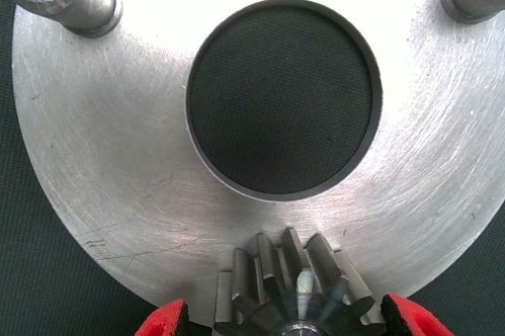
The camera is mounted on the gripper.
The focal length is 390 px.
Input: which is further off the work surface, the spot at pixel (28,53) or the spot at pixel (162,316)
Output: The spot at pixel (162,316).
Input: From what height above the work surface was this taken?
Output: Approximately 4.3 inches.
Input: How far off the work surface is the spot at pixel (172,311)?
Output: Approximately 1.3 inches.
